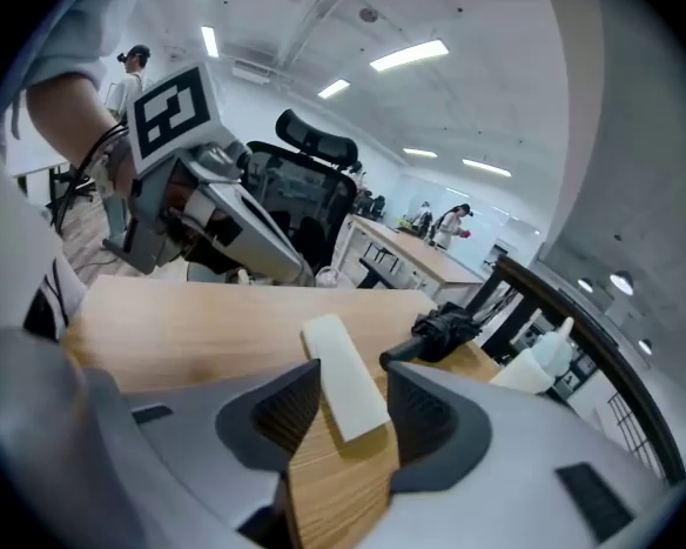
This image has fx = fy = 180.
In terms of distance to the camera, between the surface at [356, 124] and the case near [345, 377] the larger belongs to the surface at [356, 124].
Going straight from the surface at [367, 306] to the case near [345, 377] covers 0.199 meters.
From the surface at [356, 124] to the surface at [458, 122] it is 2.957 meters.
